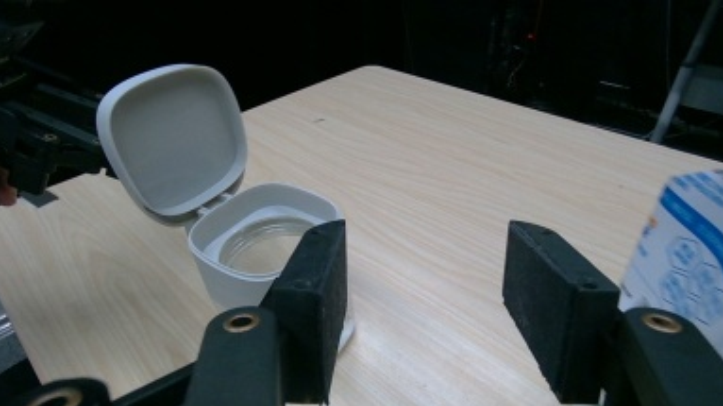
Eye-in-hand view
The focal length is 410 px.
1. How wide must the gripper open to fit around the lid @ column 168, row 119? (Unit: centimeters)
Approximately 7.7 cm.
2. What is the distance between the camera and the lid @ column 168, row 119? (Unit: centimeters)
Approximately 21.4 cm.
